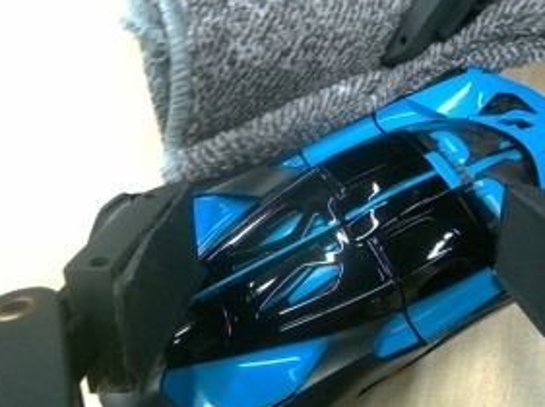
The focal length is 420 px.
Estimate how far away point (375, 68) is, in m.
0.14
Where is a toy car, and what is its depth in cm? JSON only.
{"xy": [346, 235], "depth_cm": 9.0}
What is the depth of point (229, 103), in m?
0.12
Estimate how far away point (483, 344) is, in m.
0.12
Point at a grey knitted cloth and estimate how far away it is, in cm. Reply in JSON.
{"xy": [262, 33], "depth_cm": 11.7}
